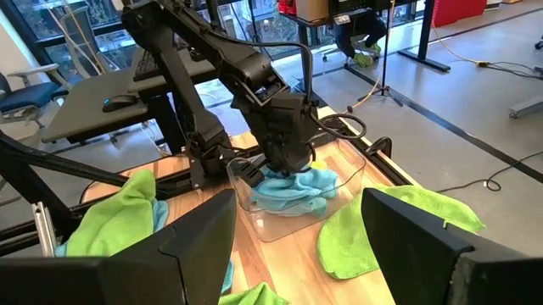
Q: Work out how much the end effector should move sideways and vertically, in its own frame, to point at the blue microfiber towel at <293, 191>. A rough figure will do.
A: right 2cm, down 19cm
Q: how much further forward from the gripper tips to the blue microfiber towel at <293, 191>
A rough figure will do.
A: 36cm
